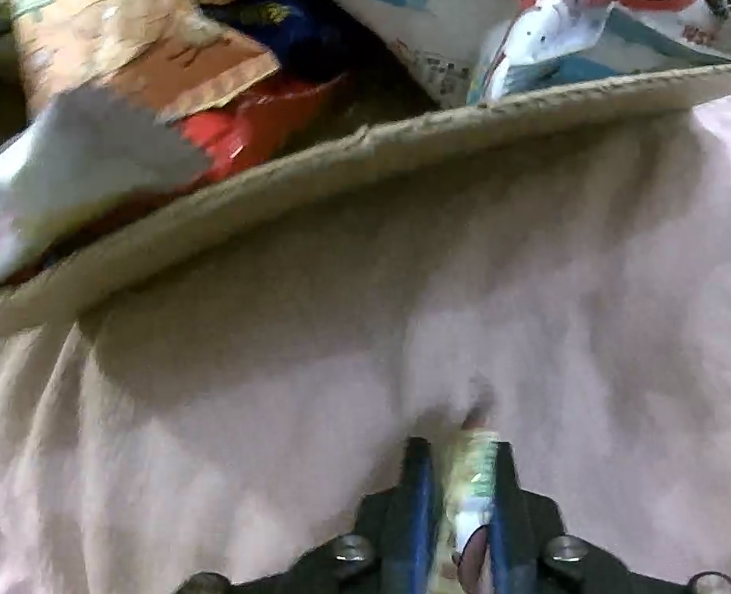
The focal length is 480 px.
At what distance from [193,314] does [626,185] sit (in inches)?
5.89

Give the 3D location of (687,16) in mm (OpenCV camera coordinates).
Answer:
(88, -86, 100)

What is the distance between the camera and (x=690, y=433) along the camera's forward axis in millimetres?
120

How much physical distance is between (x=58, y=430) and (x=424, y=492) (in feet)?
0.42

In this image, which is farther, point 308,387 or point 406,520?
point 308,387

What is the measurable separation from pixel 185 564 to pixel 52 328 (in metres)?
0.10

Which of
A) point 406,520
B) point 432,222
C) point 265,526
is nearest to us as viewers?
point 406,520

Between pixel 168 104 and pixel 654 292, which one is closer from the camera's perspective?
pixel 168 104

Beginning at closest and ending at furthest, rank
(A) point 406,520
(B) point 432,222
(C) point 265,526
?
(A) point 406,520
(C) point 265,526
(B) point 432,222

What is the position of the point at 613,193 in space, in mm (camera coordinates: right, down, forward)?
(82, -37, 145)

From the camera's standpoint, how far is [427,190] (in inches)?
5.88

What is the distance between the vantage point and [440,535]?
0.315 feet

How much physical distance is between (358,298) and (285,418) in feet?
0.13

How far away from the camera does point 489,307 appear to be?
135 mm

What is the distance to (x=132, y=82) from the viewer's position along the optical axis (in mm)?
85

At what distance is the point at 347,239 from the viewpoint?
147 mm

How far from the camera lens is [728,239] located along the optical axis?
5.42 inches

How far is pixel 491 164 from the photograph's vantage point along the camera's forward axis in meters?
0.15

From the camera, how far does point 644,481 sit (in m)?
0.12

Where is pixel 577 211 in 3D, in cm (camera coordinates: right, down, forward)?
(6.8, -2.9, 14.4)

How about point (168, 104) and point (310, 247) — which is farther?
point (310, 247)

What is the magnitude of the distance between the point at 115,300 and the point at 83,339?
18 millimetres
